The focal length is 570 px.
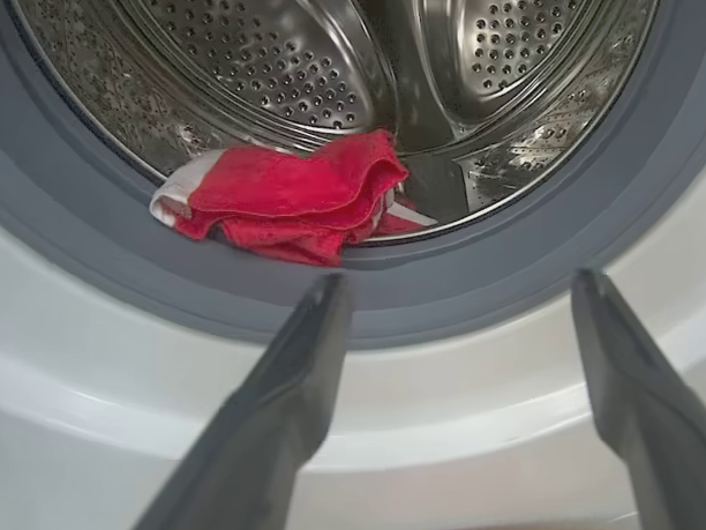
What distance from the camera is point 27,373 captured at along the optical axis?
1.034 ft

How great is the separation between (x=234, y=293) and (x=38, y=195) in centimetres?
9.4

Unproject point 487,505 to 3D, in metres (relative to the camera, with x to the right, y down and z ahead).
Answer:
(0.091, 0.164, 0.378)

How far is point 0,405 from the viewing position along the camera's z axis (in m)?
0.309

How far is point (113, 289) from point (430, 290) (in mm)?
154

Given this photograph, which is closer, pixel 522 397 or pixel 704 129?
pixel 704 129

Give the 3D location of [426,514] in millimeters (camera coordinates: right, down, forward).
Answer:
(51, 170, 386)

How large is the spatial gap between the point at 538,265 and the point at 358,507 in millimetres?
211

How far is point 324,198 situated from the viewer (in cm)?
29.7

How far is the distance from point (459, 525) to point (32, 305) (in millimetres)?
294

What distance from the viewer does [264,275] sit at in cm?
30.8

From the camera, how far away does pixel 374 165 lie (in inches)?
12.17

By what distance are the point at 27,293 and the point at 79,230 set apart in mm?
42

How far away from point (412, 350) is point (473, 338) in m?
0.037

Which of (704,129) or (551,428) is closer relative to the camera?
(704,129)

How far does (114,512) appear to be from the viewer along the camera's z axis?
361 mm

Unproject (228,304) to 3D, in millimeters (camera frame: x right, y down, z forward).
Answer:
(-60, 20, 299)

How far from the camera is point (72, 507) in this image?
359 millimetres

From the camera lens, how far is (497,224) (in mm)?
297

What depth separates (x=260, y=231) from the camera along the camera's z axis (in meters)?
0.304

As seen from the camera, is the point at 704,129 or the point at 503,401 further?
the point at 503,401
